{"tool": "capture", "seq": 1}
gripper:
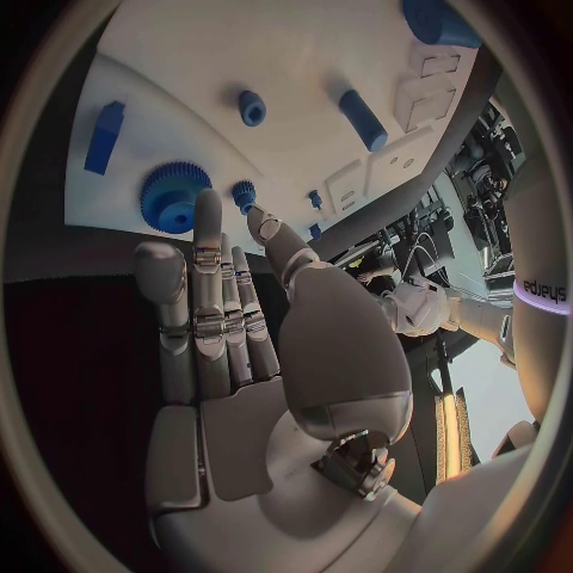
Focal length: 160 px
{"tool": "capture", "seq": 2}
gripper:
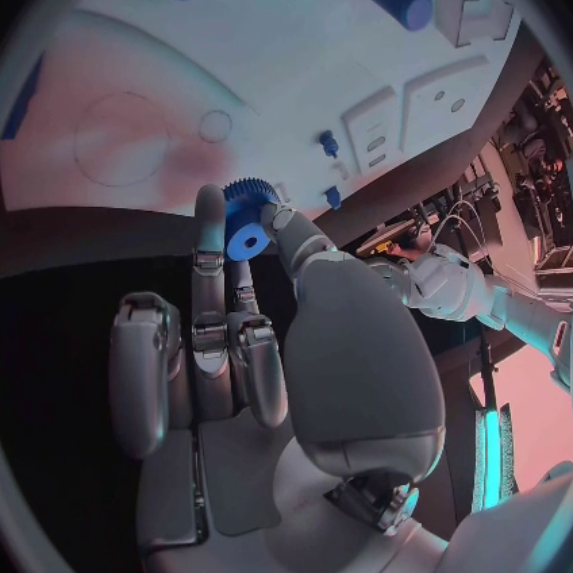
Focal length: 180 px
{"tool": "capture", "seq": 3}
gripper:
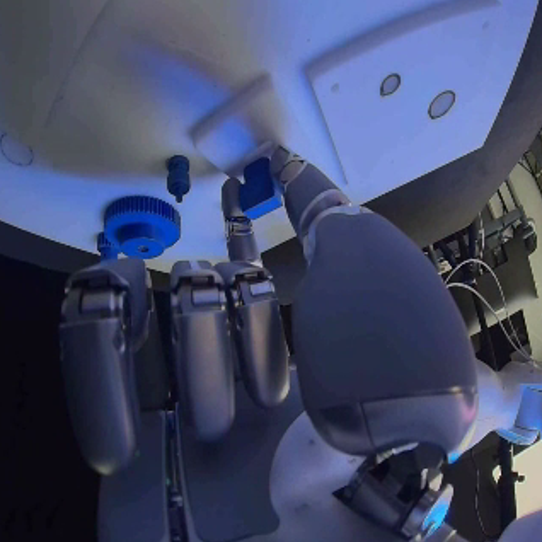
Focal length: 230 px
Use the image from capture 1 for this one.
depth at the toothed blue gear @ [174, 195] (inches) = 4
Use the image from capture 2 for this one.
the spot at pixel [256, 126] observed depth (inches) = 5
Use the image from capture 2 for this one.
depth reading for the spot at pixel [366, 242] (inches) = 60
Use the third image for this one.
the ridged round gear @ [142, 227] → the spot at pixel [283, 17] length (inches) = 6
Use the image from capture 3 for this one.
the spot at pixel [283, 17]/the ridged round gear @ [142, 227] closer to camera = spot at pixel [283, 17]
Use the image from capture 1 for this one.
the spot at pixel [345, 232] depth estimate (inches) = 17
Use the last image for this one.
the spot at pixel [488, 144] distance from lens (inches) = 7
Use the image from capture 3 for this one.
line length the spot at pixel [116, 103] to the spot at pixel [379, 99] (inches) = 5
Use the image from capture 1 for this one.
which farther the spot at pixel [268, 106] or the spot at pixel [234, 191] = spot at pixel [234, 191]
